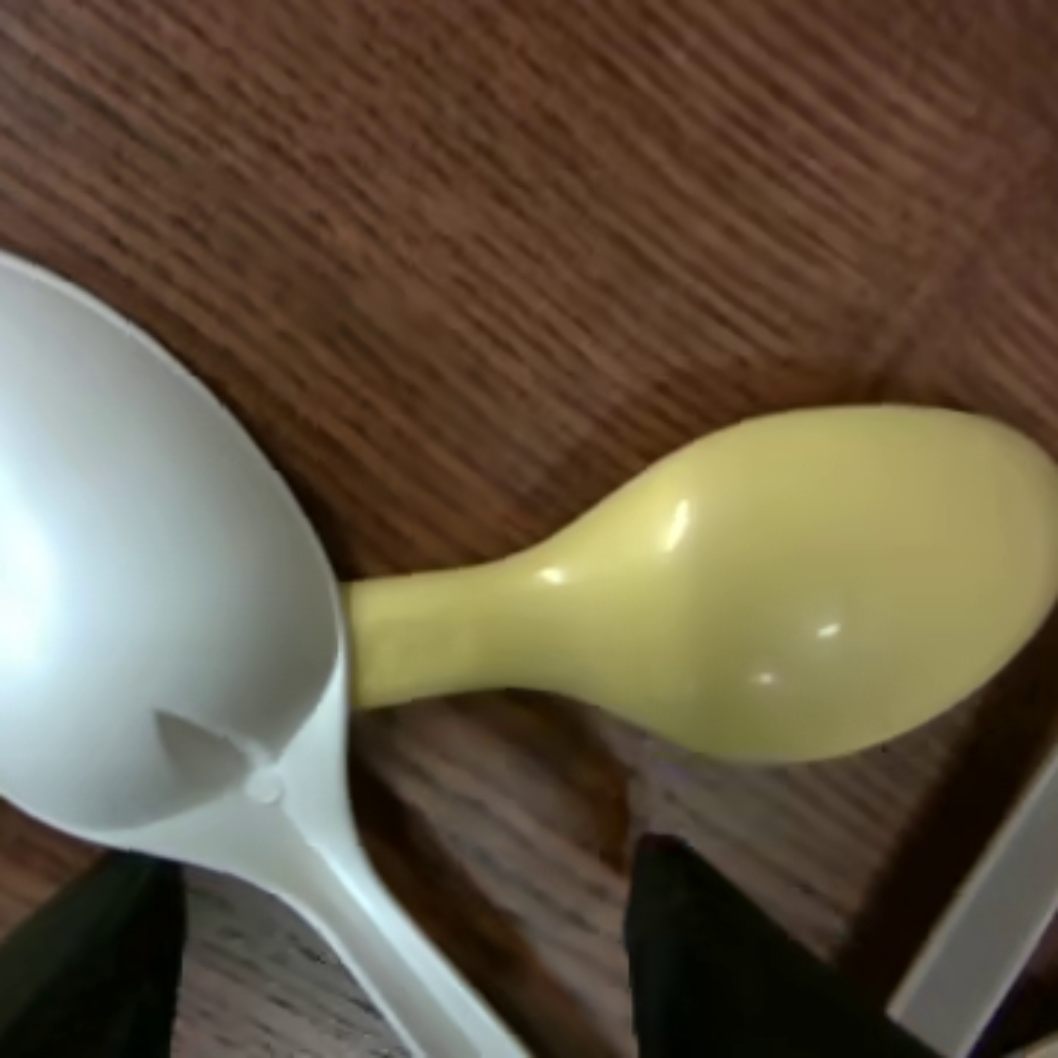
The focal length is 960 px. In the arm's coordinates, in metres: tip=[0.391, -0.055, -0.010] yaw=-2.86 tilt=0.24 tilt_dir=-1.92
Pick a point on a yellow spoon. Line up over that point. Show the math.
Yellow spoon: at (786, 598)
Spot straight below the gripper: (400, 875)
Offset right in the image ~ 0.033 m
Offset up in the image ~ 0.031 m
Image right, in the arm's axes = (cos(yaw), sin(yaw)) = (cos(-2.86), sin(-2.86)) = (-0.961, -0.278)
Image up, in the arm's axes = (-sin(yaw), cos(yaw)) = (0.278, -0.961)
Move = offset right * image right + offset up * image up = 0.033 * (-0.961, -0.278) + 0.031 * (0.278, -0.961) = (-0.023, -0.039) m
Goal = tip + move = (0.391, -0.055) + (-0.023, -0.039) = (0.368, -0.094) m
Length of the move = sqrt((-0.023)**2 + (-0.039)**2) = 0.045 m
Lined up to begin with (within 0.02 m)? 0.045 >= 0.02, so no
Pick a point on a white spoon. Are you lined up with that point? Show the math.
White spoon: at (89, 574)
Spot straight below the gripper: (400, 875)
Offset right in the image ~ -0.026 m
Offset up in the image ~ 0.035 m
Image right, in the arm's axes = (cos(yaw), sin(yaw)) = (cos(-2.86), sin(-2.86)) = (-0.961, -0.278)
Image up, in the arm's axes = (-sin(yaw), cos(yaw)) = (0.278, -0.961)
Move = offset right * image right + offset up * image up = -0.026 * (-0.961, -0.278) + 0.035 * (0.278, -0.961) = (0.035, -0.026) m
Goal = tip + move = (0.391, -0.055) + (0.035, -0.026) = (0.426, -0.081) m
Length of the move = sqrt(0.035**2 + (-0.026)**2) = 0.044 m
Lined up (within 0.02 m)? 0.044 >= 0.02, so no
